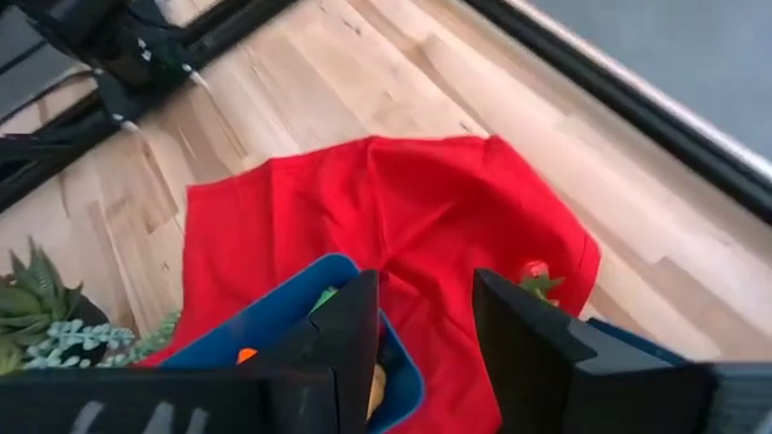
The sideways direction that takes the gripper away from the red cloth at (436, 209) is left.
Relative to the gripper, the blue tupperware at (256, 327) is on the left.
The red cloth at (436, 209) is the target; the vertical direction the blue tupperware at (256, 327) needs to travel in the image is up.
